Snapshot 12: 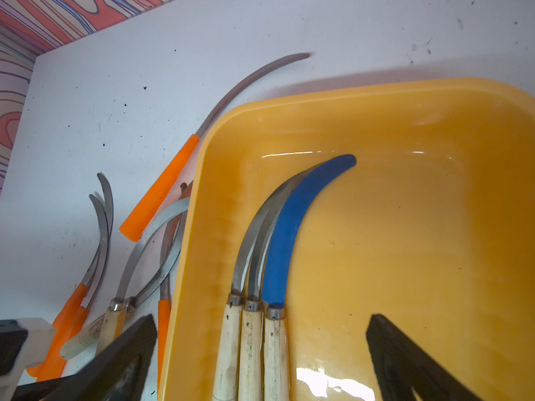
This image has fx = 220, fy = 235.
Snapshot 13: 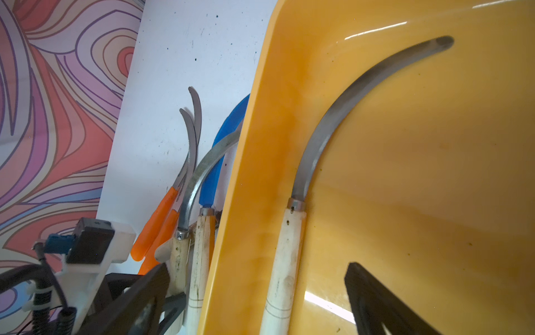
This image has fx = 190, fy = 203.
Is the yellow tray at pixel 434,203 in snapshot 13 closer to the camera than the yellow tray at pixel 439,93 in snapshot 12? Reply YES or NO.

YES

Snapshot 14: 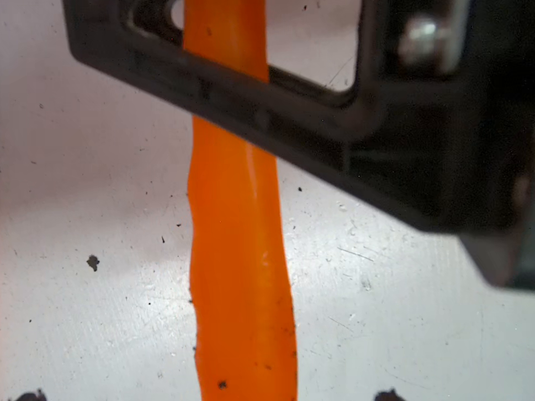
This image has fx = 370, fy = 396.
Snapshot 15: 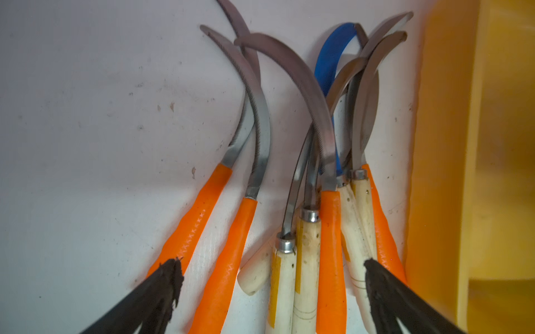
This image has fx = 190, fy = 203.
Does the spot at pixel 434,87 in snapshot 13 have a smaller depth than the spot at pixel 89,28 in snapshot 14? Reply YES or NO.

NO

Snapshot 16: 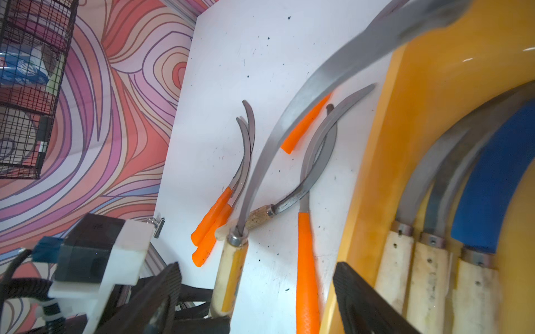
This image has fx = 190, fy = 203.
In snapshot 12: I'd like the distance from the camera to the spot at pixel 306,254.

approximately 23.0 centimetres

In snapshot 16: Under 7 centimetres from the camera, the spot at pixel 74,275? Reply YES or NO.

NO

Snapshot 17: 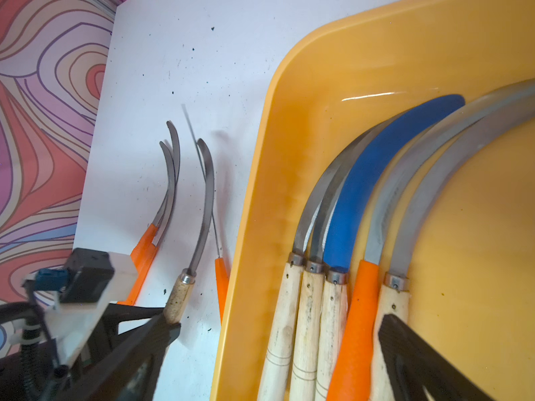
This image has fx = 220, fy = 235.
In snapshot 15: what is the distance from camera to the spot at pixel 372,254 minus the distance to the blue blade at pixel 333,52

approximately -2.8 centimetres

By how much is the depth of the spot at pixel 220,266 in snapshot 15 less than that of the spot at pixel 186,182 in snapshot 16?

32.2 centimetres

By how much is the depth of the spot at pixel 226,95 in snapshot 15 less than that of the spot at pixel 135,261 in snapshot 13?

16.8 centimetres

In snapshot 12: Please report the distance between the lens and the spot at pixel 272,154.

approximately 26.2 centimetres

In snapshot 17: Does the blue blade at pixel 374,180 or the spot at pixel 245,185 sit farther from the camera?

the spot at pixel 245,185

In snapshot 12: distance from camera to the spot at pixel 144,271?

approximately 30.9 centimetres

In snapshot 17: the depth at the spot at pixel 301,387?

approximately 19.2 centimetres

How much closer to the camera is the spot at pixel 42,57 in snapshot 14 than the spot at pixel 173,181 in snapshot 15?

2.9 centimetres

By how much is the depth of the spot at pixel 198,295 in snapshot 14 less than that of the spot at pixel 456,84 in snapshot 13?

3.4 centimetres

